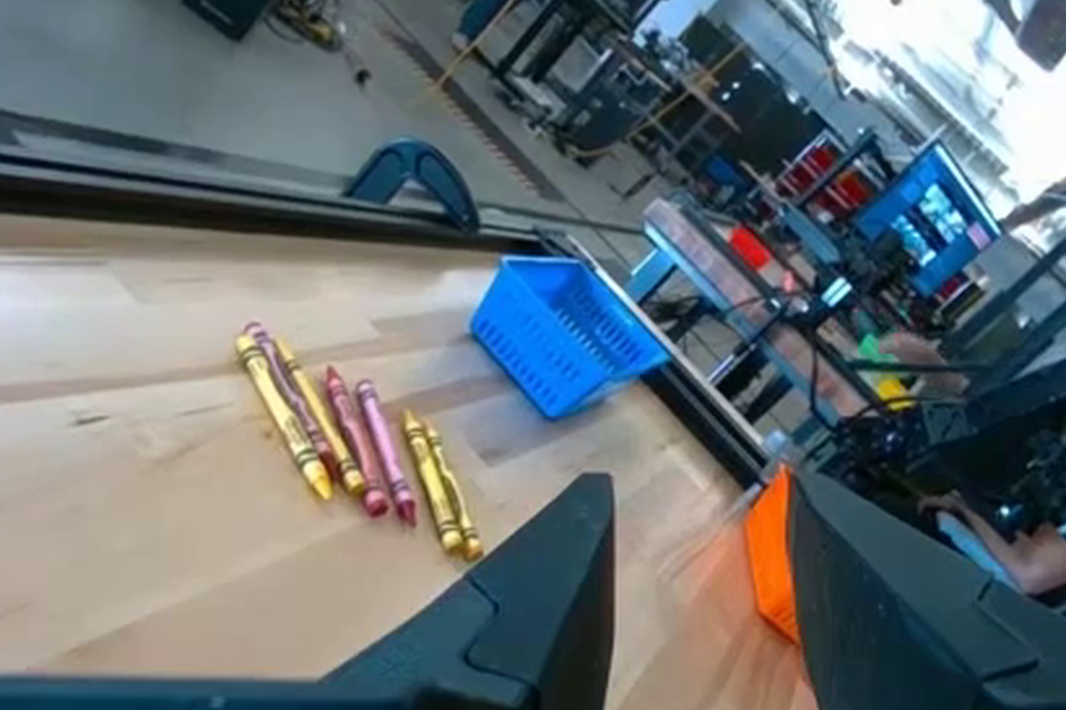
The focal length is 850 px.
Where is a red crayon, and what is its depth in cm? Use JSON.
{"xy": [349, 420], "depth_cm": 39.5}
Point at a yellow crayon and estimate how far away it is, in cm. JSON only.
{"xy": [250, 352], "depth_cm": 37.8}
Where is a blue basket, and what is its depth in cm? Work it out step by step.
Pixel: (557, 328)
Edges: (502, 264), (612, 390)
Size in the image = √((612 - 502)² + (390 - 264)²) = 167 px
Actual size ≈ 10.9 cm
Distance from the camera = focal length · actual size / size in the image = 850 · 10.9 / 167 = 55.5 cm
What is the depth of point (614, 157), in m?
4.742
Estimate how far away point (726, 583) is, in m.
0.584
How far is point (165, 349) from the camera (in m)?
0.348
